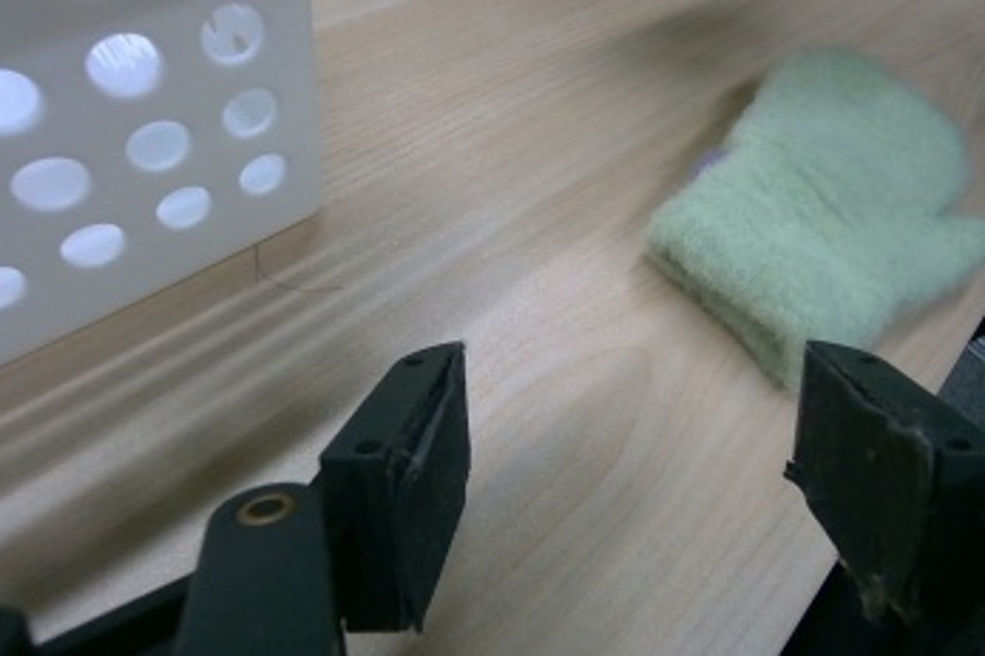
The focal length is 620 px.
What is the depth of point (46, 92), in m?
0.078
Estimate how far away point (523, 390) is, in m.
0.132
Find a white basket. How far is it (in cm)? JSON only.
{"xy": [154, 132], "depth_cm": 9.3}
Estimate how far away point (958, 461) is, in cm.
6.6
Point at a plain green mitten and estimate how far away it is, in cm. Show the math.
Pixel: (810, 239)
Opposite edges: (736, 126), (919, 304)
Span in the image = sqrt((919 - 736)**2 + (304 - 126)**2) = 255 px
True span ~ 6.8 cm
Distance from the camera = focal length * true span / span in the image = 620 * 6.8 / 255 = 16.5 cm
